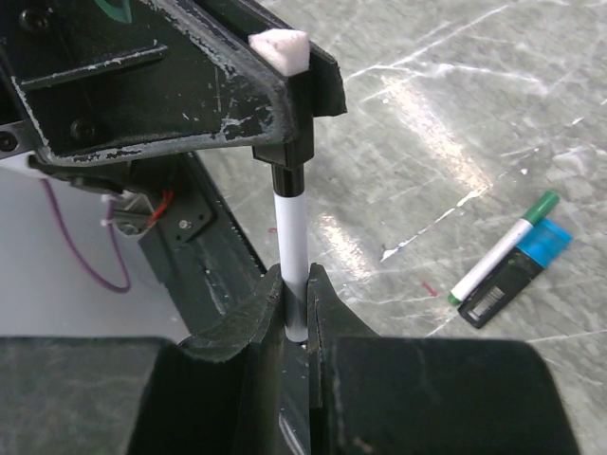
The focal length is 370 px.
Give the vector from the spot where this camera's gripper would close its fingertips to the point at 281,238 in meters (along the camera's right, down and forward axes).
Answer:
(-0.004, -0.014, -0.029)

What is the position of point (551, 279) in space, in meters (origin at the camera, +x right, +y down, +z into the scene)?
(0.199, 0.044, 0.304)

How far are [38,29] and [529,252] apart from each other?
1.072 ft

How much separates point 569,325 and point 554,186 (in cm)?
11.4

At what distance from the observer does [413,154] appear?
0.354m

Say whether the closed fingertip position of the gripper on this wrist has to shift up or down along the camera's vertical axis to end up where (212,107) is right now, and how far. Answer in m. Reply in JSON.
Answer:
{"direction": "up", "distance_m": 0.047}

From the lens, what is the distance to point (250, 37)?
3.23 inches

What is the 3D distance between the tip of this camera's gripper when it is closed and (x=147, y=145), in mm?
73

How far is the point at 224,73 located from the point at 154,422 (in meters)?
0.073

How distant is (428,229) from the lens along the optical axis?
345mm

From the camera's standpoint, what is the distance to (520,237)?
12.09 inches

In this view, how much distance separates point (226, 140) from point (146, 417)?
0.237 feet

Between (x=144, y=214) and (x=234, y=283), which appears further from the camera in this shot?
(x=144, y=214)

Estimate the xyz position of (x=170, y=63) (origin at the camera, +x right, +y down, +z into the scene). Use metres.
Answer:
(-0.034, -0.039, 0.090)

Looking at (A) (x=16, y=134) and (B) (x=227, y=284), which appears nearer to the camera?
(A) (x=16, y=134)

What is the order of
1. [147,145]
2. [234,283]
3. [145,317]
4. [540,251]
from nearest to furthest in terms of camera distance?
1. [147,145]
2. [540,251]
3. [234,283]
4. [145,317]

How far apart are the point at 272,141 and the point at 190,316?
394 millimetres

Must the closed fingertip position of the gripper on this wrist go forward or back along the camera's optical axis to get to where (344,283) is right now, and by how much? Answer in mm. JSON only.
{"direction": "forward", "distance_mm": 222}

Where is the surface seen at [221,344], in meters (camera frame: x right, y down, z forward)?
(-0.017, 0.022, 0.069)

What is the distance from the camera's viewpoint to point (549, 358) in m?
0.301

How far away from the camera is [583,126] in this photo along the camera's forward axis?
11.93 inches

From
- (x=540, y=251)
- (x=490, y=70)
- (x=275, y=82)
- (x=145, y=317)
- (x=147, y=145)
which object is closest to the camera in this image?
(x=275, y=82)

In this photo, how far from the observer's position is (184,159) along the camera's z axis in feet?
1.484

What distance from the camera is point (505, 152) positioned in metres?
0.324

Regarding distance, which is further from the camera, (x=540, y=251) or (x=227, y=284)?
(x=227, y=284)

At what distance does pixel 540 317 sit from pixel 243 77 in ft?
1.056

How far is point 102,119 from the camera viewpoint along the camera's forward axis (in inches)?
4.38
